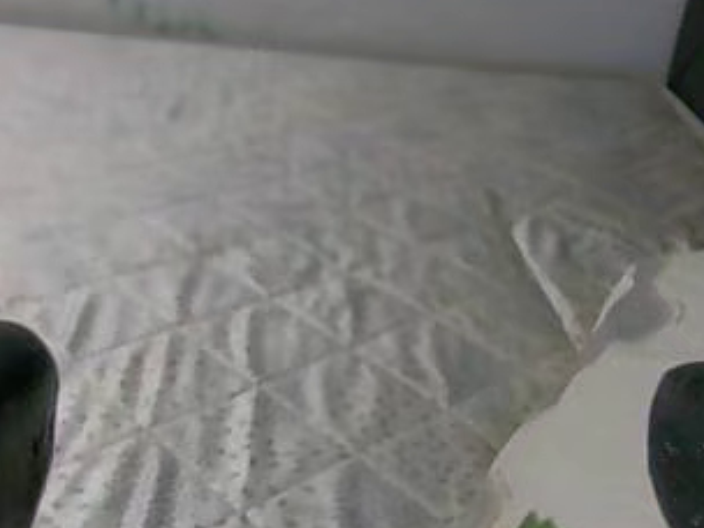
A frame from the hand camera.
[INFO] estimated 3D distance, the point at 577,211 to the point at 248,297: 42cm.
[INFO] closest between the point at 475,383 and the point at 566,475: The point at 566,475.
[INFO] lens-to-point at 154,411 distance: 66cm.
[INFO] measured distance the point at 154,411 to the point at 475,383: 25cm.
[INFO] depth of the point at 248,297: 81cm.
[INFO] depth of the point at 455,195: 105cm.
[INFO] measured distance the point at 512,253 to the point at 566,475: 52cm.
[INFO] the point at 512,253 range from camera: 95cm.
